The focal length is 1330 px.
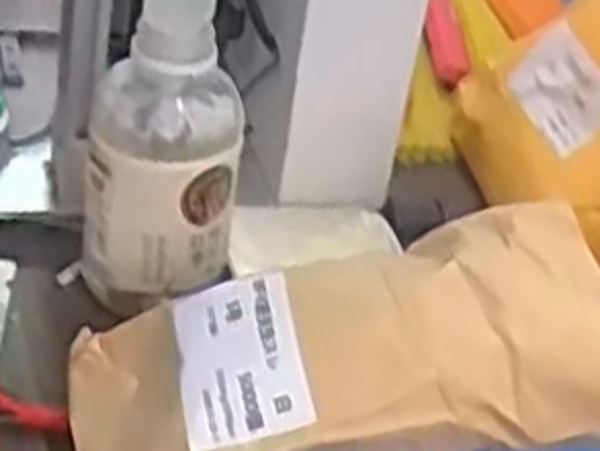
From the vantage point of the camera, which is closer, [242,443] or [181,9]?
[242,443]

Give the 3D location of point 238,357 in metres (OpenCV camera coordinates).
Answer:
(-0.025, 0.053, 0.533)

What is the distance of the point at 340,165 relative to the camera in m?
0.761

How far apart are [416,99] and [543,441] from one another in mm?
404

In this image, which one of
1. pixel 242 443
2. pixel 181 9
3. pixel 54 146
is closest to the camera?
pixel 242 443

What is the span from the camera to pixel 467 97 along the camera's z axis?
2.775ft

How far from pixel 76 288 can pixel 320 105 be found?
0.166 metres

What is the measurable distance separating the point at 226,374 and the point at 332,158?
0.823ft

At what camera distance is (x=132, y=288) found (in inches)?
26.93

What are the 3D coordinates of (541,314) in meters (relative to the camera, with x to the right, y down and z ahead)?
(0.092, 0.034, 0.515)

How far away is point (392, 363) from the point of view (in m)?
0.513

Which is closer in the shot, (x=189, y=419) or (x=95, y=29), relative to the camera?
(x=189, y=419)

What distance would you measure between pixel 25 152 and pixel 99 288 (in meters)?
0.121

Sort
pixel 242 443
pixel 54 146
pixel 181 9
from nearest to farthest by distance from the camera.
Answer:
pixel 242 443, pixel 181 9, pixel 54 146

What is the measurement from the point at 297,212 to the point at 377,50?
10.7 cm

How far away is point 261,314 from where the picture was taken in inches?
21.23

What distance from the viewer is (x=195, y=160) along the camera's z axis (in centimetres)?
64.5

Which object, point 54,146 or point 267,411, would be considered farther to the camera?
point 54,146

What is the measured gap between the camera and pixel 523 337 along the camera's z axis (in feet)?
1.679

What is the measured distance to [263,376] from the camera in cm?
52.4

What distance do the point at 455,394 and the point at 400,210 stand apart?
0.310m

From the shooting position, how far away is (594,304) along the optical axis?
1.702 ft

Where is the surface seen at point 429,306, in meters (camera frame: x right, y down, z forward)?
(0.050, 0.031, 0.518)
